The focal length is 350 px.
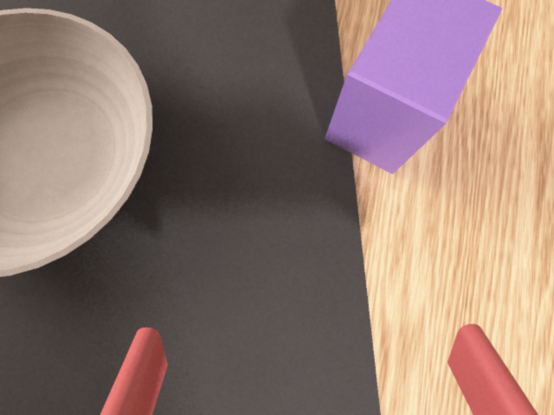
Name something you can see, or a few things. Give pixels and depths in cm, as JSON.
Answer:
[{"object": "block", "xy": [409, 77], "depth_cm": 14.8}, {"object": "bowl", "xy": [64, 134], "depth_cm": 21.0}]

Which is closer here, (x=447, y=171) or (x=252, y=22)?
(x=447, y=171)

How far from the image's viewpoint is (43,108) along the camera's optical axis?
0.213 m

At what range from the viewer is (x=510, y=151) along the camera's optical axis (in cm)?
21.6

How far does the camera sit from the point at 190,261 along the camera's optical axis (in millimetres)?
197

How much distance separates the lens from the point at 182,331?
0.619 feet

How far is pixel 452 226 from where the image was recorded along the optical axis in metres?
0.205

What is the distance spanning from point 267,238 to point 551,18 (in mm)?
247

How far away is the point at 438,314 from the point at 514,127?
129 millimetres

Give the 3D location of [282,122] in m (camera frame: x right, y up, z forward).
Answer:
(0.004, 0.054, 0.218)

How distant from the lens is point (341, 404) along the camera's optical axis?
182 millimetres

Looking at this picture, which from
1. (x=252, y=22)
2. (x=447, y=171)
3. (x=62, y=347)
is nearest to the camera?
(x=62, y=347)

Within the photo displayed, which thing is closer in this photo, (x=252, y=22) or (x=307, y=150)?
(x=307, y=150)

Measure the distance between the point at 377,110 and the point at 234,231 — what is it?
0.333 ft

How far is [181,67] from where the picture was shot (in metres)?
0.226

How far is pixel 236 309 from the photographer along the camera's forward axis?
0.629 ft

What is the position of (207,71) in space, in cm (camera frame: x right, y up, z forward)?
(-4.5, 8.9, 22.5)

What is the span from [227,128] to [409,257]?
0.440 feet
